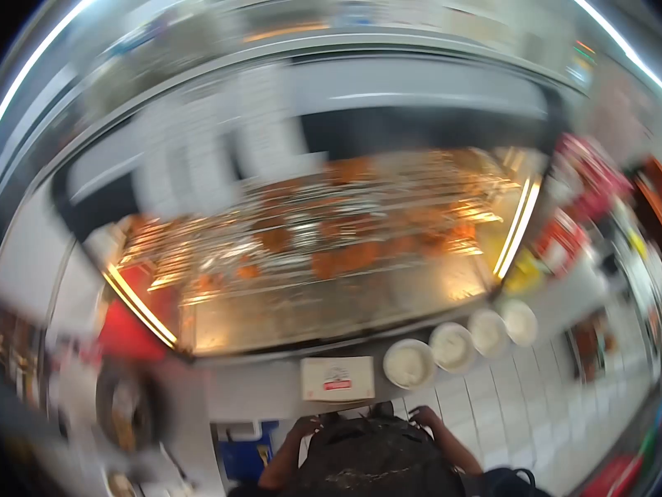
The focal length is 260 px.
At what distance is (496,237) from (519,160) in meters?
0.265

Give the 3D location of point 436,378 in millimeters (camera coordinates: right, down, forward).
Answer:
(576, 718, 1186)

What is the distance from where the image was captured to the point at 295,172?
255mm

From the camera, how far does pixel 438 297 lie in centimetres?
60.3

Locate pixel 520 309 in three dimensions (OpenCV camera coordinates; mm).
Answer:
(571, 181, 600)

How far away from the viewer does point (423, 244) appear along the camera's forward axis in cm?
59.3

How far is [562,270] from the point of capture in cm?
65.9

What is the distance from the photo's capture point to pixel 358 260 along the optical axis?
22.70 inches

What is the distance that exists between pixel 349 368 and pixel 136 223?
22.81 inches

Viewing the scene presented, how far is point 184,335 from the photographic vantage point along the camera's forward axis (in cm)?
57.4

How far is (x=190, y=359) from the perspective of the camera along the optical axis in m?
0.535

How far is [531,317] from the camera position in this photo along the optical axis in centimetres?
56.5

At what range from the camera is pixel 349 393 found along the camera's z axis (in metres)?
0.535

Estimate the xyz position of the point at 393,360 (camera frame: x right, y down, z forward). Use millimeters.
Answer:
(152, 276, 571)
